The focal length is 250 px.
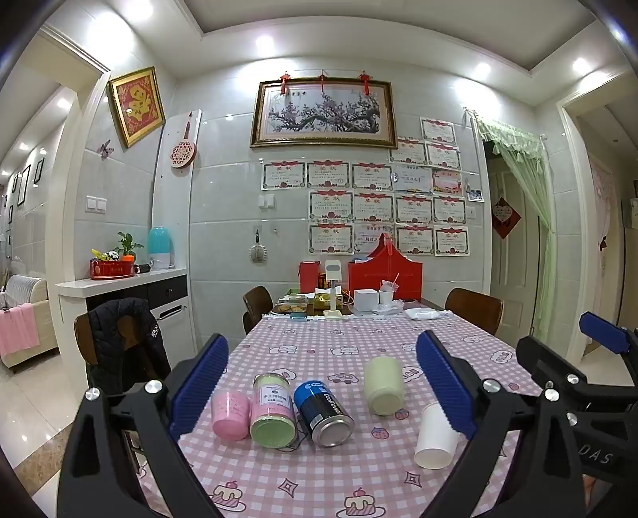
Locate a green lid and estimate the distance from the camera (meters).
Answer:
(273,433), 0.283 meters

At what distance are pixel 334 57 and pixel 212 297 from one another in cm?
204.4

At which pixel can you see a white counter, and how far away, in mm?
(120, 283), 862 mm

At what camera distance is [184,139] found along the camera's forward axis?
55.36 inches

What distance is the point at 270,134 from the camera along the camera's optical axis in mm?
1456

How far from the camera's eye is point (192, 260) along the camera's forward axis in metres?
1.531

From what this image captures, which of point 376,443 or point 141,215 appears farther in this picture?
point 141,215

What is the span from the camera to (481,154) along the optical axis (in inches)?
56.91

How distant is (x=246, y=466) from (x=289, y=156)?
62.42 inches

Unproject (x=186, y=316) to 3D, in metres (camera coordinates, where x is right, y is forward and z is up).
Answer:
(-0.916, 1.472, -0.340)

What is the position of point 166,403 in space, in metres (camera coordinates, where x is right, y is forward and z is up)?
(-0.052, 0.061, -0.046)

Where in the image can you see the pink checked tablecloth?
[319,478]

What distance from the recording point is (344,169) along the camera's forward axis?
1479mm

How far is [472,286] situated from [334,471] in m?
1.668

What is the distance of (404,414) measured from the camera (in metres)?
0.363

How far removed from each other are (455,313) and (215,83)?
7.631 feet

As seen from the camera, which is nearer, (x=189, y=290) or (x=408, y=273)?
(x=408, y=273)

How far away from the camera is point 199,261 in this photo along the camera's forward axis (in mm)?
1531

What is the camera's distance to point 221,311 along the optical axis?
1550 millimetres

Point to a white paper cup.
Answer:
(435, 436)

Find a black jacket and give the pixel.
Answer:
(109, 337)

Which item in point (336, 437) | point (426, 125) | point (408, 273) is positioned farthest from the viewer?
point (426, 125)

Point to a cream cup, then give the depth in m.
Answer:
(384,385), 0.367 m
